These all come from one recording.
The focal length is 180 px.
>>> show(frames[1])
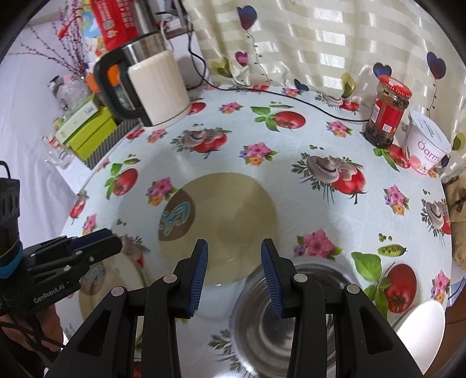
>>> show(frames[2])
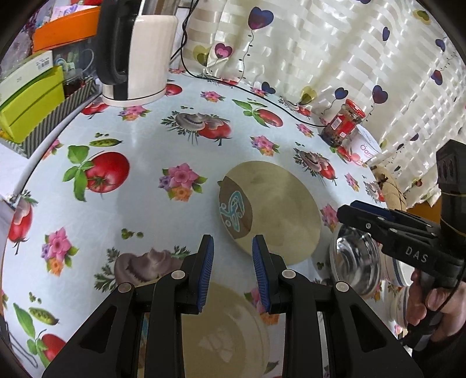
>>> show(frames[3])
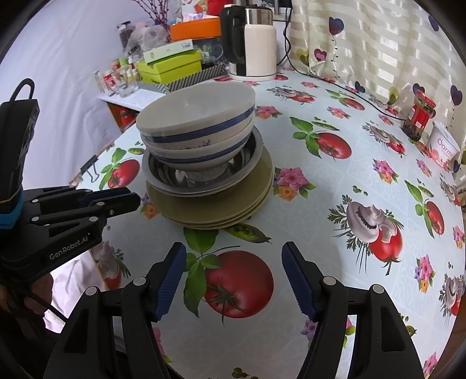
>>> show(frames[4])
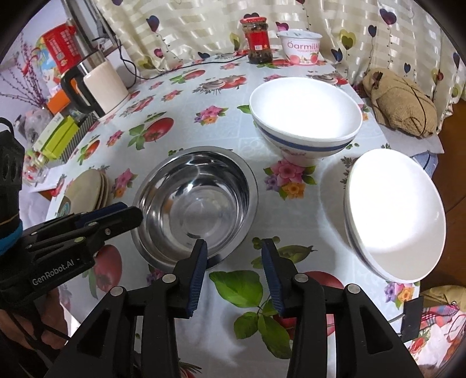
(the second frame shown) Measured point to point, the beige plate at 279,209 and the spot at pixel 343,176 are 0.241 metres apart.
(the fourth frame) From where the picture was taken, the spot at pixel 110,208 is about 0.148 metres away.
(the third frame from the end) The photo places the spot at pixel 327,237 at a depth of 0.246 metres.
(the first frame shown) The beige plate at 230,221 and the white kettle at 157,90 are 0.321 metres apart.
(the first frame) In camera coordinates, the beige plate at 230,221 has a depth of 0.220 metres.
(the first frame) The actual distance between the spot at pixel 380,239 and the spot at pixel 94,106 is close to 0.655 metres.
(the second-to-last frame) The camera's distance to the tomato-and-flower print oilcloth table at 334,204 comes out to 0.193 metres.
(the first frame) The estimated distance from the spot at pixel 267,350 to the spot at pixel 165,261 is 0.167 metres.
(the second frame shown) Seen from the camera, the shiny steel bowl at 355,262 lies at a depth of 0.231 metres.
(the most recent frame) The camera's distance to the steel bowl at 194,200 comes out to 0.190 metres.
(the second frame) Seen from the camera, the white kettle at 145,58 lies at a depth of 0.207 metres.
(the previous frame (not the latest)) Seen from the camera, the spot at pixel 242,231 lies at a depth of 0.187 metres.
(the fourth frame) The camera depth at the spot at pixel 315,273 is 0.136 metres.
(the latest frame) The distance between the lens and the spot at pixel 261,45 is 0.318 metres.
